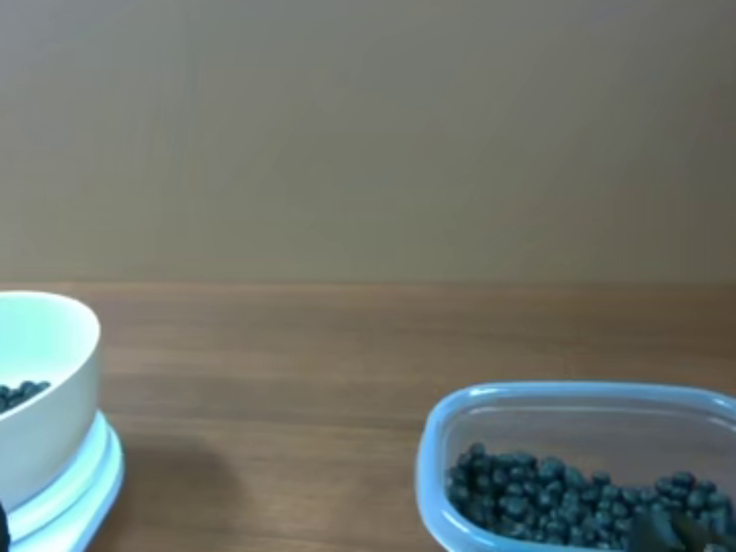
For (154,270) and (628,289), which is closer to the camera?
(628,289)

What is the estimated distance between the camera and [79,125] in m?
0.604

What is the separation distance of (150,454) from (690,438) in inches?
12.17

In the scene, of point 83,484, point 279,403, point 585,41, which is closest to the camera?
point 83,484

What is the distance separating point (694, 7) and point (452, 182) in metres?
0.226

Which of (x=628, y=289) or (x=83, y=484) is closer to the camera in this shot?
(x=83, y=484)

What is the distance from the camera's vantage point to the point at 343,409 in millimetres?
446

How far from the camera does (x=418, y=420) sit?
434 mm

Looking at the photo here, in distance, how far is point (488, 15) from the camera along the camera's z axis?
1.767ft

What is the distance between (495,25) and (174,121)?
29.1cm

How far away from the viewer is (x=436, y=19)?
0.542 meters

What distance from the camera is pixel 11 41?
578 millimetres

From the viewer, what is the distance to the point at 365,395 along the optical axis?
1.512 feet

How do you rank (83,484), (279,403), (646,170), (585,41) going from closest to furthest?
(83,484) < (279,403) < (585,41) < (646,170)

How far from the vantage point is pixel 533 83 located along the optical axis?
0.556 m

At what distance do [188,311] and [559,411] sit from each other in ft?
1.221

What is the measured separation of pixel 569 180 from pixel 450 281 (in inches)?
5.49

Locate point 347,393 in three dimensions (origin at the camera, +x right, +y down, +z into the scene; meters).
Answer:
(-0.015, 0.084, 0.464)

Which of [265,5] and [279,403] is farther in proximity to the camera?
[265,5]

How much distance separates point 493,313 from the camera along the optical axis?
22.42 inches

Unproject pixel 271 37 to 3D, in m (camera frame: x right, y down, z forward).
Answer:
(-0.083, -0.202, 0.558)

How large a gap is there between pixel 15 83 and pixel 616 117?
538mm

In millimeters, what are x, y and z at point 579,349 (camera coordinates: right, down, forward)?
(162, 57, 511)
